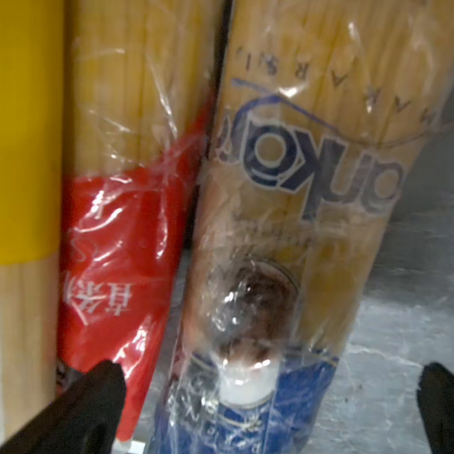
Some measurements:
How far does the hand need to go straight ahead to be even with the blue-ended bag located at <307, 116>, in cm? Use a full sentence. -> The blue-ended bag located at <307, 116> lies ahead of the gripper tips, along the gripper axis, by 1.9 cm.
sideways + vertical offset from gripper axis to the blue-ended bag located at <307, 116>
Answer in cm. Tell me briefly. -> Shift 1.0 cm to the right and 7.0 cm up.
